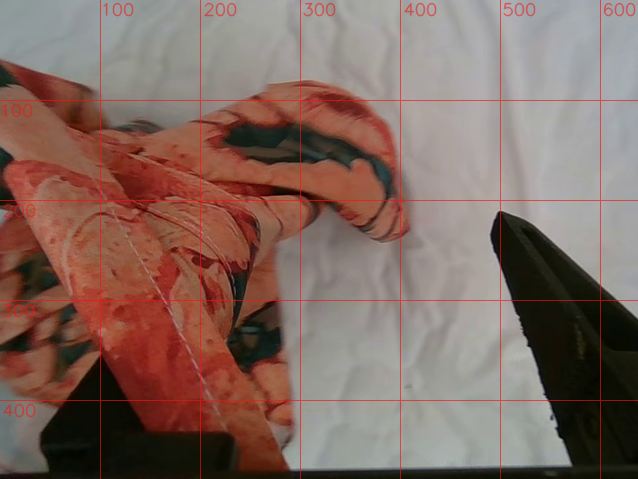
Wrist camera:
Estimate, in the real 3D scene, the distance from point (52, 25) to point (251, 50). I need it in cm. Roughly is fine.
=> 25
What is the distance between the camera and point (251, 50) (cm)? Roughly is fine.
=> 47
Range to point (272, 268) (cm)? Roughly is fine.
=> 44
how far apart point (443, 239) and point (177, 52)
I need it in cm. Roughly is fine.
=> 36
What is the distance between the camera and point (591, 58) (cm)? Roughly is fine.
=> 42
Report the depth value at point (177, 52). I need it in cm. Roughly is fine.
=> 48
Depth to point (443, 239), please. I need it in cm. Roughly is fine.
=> 42
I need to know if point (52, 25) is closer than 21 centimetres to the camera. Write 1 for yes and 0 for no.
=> 0
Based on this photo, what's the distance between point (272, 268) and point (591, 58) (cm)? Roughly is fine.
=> 39
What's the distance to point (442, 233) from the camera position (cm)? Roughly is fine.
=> 42
